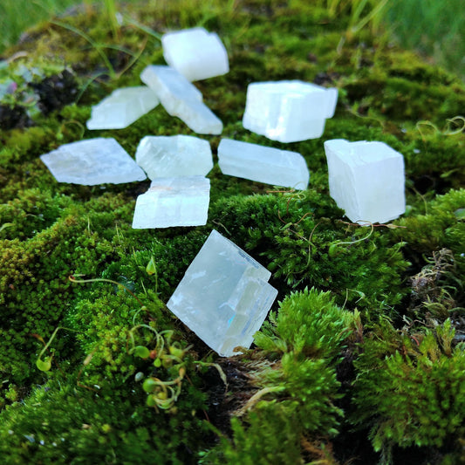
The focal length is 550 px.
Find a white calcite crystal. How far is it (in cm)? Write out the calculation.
Location: (223, 296)
Edges: (220, 234), (227, 356)
Size in pixels = √((227 − 220)² + (356 − 234)²) = 122 px
Actual size ≈ 2.9 cm
Depth = focal length × actual size / size in pixels = 550 × 2.9 / 122 = 13.1 cm
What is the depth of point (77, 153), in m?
0.169
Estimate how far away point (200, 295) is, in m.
0.130
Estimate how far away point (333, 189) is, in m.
0.159
